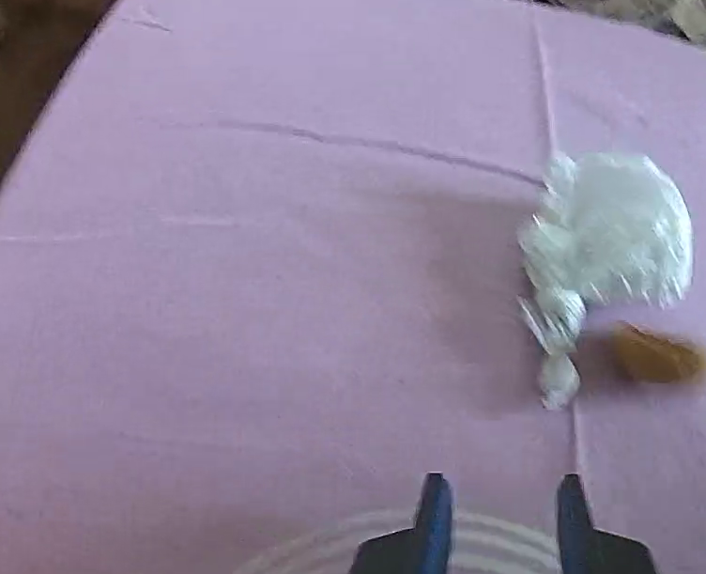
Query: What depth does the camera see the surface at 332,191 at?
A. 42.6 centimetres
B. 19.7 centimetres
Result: B. 19.7 centimetres
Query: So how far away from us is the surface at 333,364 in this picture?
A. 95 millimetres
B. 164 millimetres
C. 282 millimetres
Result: B. 164 millimetres
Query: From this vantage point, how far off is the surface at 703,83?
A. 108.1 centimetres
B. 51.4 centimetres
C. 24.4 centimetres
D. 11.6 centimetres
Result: C. 24.4 centimetres
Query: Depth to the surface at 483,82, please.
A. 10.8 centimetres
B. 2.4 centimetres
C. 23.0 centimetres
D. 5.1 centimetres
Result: C. 23.0 centimetres
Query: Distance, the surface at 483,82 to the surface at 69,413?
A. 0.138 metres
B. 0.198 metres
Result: B. 0.198 metres
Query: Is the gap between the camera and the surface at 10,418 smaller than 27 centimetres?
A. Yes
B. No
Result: A. Yes
